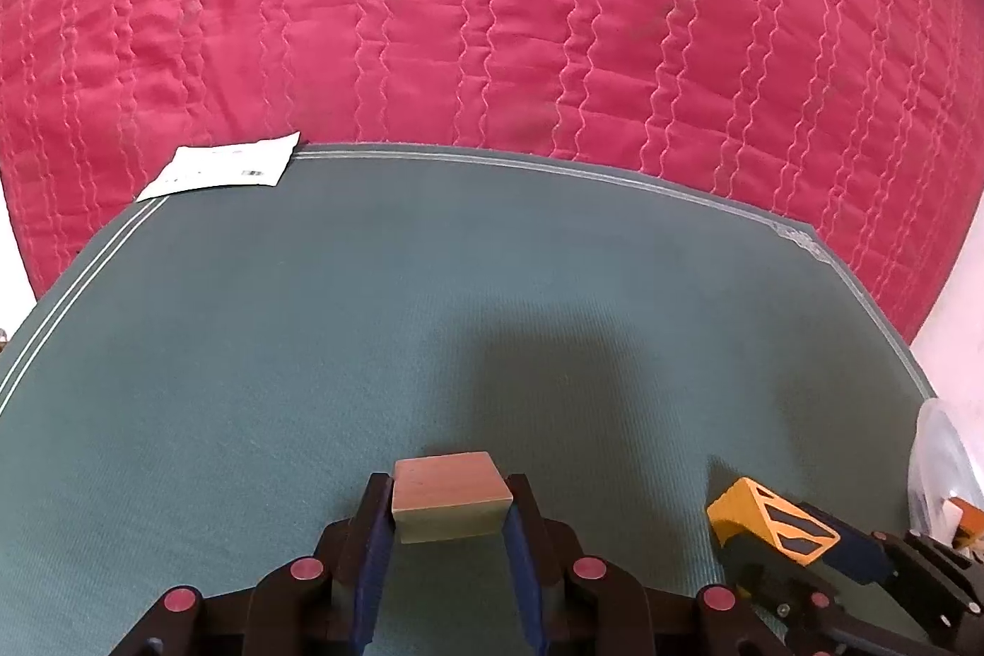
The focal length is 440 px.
Could you tell me how far apart the pink quilt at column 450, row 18 and the small plain wooden block at column 452, row 502 really are, in centimetres? Tell me briefly.
Answer:
Around 41.5 cm, point to point.
Check whether the small plain wooden block measures more than 7 cm from side to side.
Answer:
Nope
Give the 3D distance separating the green mat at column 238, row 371 and the white paper at column 224, row 170. Measure in centimetres. Tell me briefly.
Answer:
I'd say 25.7 cm.
